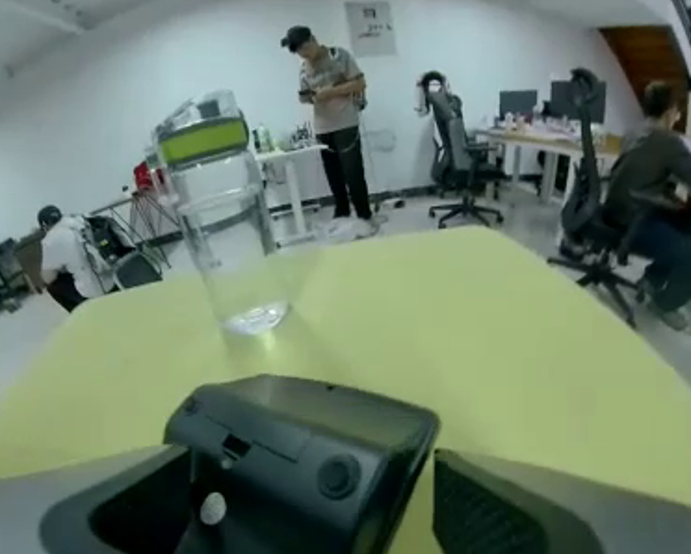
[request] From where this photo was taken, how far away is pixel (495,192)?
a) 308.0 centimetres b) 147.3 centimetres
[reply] a
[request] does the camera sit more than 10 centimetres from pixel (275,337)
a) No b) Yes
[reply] b
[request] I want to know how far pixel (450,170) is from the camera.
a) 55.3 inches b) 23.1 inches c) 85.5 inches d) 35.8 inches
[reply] c
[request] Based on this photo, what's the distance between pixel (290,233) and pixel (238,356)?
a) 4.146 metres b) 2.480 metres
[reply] b
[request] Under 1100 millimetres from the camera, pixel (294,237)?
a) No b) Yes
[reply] a
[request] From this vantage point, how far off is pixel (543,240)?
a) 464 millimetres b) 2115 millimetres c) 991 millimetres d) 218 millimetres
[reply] b
